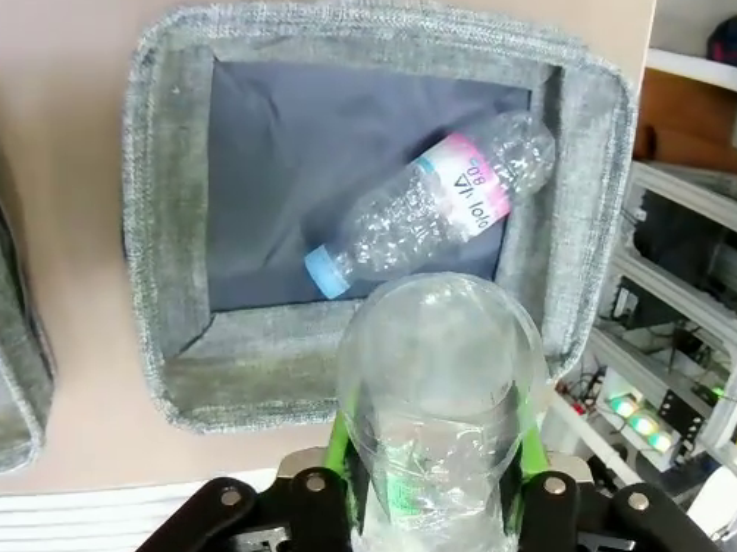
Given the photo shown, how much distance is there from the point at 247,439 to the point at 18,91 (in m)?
0.290

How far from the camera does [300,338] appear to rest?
1.154ft

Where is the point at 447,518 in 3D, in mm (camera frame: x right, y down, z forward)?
(19, 61, 123)

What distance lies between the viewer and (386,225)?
324 mm

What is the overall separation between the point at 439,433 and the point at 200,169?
0.216 metres

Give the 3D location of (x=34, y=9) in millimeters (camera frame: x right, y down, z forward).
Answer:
(-186, -147, 227)

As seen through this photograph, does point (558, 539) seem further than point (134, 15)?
No

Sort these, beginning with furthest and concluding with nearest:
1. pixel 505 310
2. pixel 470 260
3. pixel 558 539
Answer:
1. pixel 470 260
2. pixel 505 310
3. pixel 558 539

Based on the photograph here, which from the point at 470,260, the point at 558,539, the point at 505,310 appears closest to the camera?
the point at 558,539

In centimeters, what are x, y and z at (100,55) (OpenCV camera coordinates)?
(-15.2, -12.4, 25.6)

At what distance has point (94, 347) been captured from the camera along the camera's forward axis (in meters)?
0.306

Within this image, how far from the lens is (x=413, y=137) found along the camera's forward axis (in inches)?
12.78

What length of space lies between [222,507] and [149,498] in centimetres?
32.1

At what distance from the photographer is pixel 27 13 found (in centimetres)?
22.6

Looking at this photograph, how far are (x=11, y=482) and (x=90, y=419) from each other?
8.7cm

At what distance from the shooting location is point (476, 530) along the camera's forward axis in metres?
0.124

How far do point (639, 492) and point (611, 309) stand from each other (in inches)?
53.39

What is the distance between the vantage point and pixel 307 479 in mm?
110

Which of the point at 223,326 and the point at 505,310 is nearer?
the point at 505,310

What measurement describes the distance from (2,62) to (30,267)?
120 mm

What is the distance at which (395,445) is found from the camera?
121 mm

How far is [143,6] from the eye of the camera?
0.848ft
